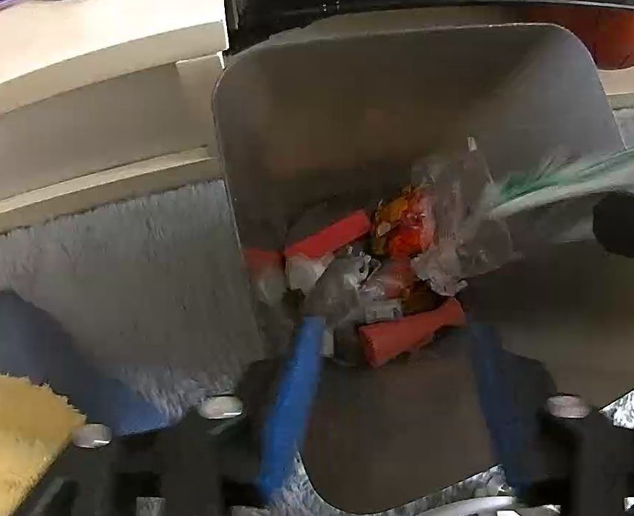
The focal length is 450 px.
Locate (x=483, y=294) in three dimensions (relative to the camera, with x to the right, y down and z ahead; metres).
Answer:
(0.131, 0.030, 0.336)

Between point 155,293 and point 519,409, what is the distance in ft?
1.153

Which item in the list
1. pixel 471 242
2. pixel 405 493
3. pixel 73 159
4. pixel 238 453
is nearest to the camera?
pixel 238 453

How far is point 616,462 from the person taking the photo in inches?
2.18

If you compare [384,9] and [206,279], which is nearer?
[384,9]

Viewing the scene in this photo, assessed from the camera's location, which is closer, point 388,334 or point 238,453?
point 238,453

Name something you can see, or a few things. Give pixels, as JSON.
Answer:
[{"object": "blurred packet", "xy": [554, 187]}, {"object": "grey metal trash bin", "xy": [396, 92]}]

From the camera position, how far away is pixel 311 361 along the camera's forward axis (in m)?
0.105

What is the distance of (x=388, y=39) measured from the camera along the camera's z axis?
0.175 m

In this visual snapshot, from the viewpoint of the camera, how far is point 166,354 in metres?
0.374

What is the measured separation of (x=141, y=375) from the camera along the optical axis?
36.9 centimetres

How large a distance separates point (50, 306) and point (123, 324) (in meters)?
0.080

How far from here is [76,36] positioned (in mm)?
172

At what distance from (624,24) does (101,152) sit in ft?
1.418

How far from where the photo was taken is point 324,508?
0.368 metres

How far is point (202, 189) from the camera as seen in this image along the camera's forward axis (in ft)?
1.283

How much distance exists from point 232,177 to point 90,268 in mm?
274

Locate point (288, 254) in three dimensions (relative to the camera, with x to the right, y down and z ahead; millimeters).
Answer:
(-24, -3, 366)
